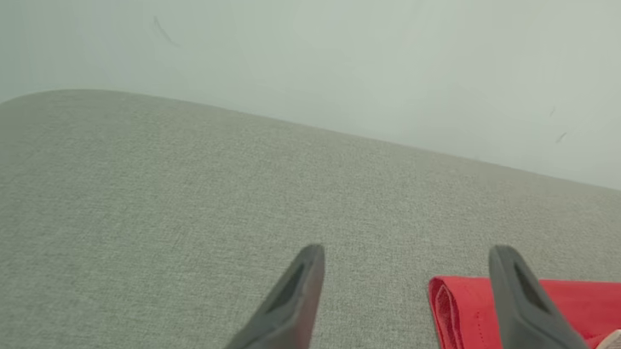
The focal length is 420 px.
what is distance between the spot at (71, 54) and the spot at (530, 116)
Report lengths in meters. ~0.625m
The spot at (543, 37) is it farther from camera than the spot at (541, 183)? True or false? true
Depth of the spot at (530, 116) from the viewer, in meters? ~0.566m
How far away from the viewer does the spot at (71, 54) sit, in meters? ~0.614m
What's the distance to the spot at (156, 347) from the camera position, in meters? ~0.205m
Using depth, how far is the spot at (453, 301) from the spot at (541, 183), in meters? ~0.262m
